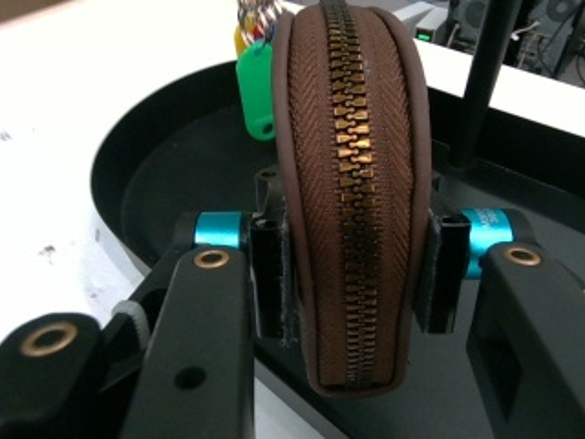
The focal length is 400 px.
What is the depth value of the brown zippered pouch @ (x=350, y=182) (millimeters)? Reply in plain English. The distance from the camera to the brown zippered pouch @ (x=350, y=182) is 76 mm.
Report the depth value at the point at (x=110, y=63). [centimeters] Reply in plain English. The distance between the lens and the point at (x=110, y=63) is 31.8 cm.
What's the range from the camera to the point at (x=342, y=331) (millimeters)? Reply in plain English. The point at (x=342, y=331) appears at a camera distance of 90 mm.
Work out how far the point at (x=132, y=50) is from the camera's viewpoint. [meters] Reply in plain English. From where the picture was taken, the point at (x=132, y=50) is about 0.331 m away.
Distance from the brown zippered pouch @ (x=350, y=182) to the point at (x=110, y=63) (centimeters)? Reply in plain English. The straight-line distance between the point at (x=110, y=63) and the brown zippered pouch @ (x=350, y=182) is 31.0 cm.
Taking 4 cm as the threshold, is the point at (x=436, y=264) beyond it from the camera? yes
